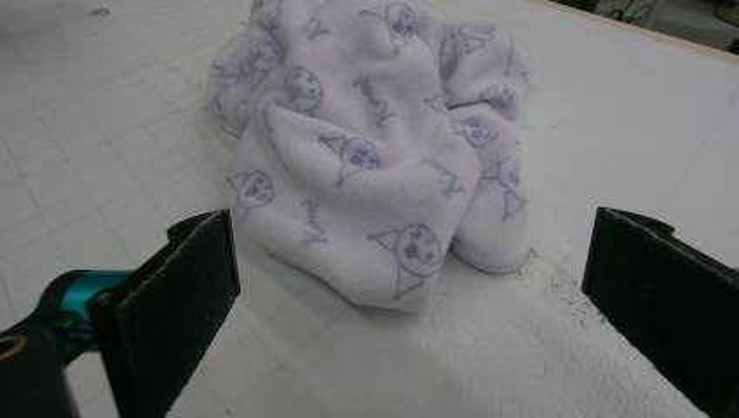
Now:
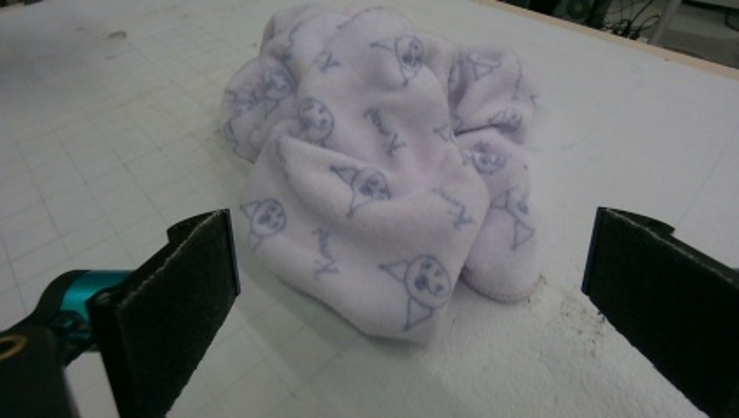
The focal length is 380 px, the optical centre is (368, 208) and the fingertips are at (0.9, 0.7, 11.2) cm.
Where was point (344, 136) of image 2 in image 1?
[333, 106]
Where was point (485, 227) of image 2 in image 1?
[476, 197]
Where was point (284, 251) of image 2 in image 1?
[272, 222]
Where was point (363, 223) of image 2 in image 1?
[352, 192]
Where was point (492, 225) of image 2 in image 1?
[483, 195]
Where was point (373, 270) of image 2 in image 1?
[363, 240]
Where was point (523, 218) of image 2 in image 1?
[514, 188]
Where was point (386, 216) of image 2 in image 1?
[376, 185]
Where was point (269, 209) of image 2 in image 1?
[256, 181]
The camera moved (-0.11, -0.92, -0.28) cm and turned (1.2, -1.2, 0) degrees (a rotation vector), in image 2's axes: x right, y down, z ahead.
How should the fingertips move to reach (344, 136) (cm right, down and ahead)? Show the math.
In image 1: (333, 106)
Lens distortion: small
With the camera's turn undone = (333, 106) rotated by (-1.2, 1.2, 0) degrees = (341, 115)
Parallax in y = 115 - 136 = -21 px
Pixels from centre = 115 - 208 = -93 px
Depth = (focal length * move down - pixels from centre * move ahead) / parallax = (380 * (-0.92) - (-93) * (-0.28)) / (-21) = (-349.6 - 26.04) / (-21) = -375.64 / (-21) = 17.9 cm
Right of the camera = (x - centre x) * depth / focal length = (344 - 368) * 17.9 / 380 = -1.1 cm
Down from the camera = (y - centre y) * depth / focal length = (136 - 208) * 17.9 / 380 = -3.4 cm
Offset = (right, down, depth) - fingertips = (-1.1, -3.4, 17.9) - (0.9, 0.7, 11.2) = (-2.0, -4.1, 6.7) cm
If I closed now, would that point be between the fingertips? no
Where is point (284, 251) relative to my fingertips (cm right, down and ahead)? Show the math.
In image 1: (272, 222)
Lens distortion: small
With the camera's turn undone = (272, 222) rotated by (-1.2, 1.2, 0) degrees = (280, 230)
Parallax in y = 230 - 251 = -21 px
Pixels from centre = 230 - 208 = 22 px
Depth = (focal length * move down - pixels from centre * move ahead) / parallax = (380 * (-0.92) - 22 * (-0.28)) / (-21) = (-349.6 - (-6.16)) / (-21) = -343.44 / (-21) = 16.4 cm
Right of the camera = (x - centre x) * depth / focal length = (284 - 368) * 16.4 / 380 = -3.6 cm
Down from the camera = (y - centre y) * depth / focal length = (251 - 208) * 16.4 / 380 = 1.9 cm
Offset = (right, down, depth) - fingertips = (-3.6, 1.9, 16.4) - (0.9, 0.7, 11.2) = (-4.5, 1.2, 5.2) cm
If I closed now, would that point be between the fingertips? no
